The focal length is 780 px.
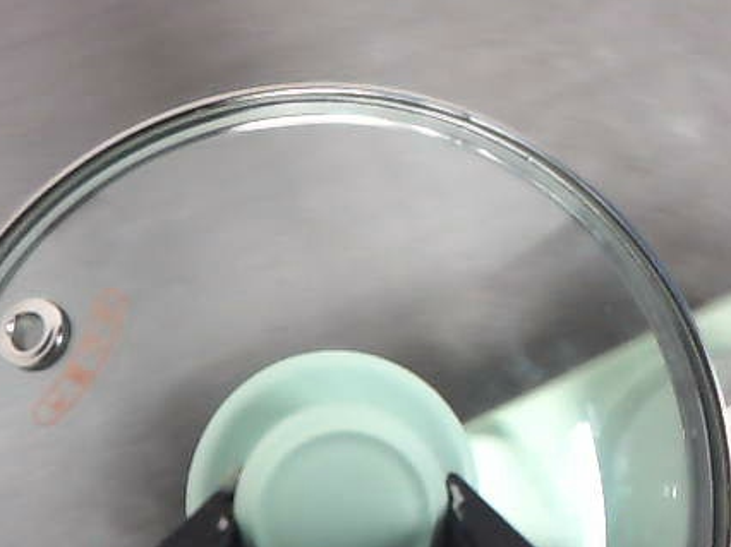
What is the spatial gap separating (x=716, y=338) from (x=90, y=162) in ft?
0.98

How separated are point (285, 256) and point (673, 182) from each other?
0.22 metres

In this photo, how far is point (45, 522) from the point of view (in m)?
0.36

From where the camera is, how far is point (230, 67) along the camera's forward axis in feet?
1.45

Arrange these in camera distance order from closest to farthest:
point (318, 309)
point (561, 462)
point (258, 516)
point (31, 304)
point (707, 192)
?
1. point (258, 516)
2. point (31, 304)
3. point (561, 462)
4. point (318, 309)
5. point (707, 192)

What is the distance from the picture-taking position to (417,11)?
46.4cm

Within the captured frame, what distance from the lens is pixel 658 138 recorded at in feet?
1.49

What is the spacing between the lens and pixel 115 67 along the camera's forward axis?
17.10 inches

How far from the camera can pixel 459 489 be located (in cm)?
11.1

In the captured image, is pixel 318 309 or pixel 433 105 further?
pixel 318 309

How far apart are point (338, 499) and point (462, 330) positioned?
315mm

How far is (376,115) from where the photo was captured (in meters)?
0.15

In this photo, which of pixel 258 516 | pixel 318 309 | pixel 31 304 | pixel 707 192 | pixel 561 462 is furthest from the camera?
pixel 707 192

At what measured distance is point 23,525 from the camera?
361mm

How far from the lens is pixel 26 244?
14.5 cm

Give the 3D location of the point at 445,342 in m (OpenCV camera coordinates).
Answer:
(0.042, 0.036, 0.408)

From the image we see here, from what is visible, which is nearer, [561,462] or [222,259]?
[561,462]

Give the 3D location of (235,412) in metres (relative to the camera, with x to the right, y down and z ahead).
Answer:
(-0.020, 0.022, 0.120)

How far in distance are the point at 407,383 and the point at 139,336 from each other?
0.989 feet

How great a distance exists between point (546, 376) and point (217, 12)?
0.27m

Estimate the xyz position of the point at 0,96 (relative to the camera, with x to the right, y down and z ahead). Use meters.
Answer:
(-0.197, -0.095, 0.422)

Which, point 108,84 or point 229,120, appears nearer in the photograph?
point 229,120

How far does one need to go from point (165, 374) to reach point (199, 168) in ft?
0.37
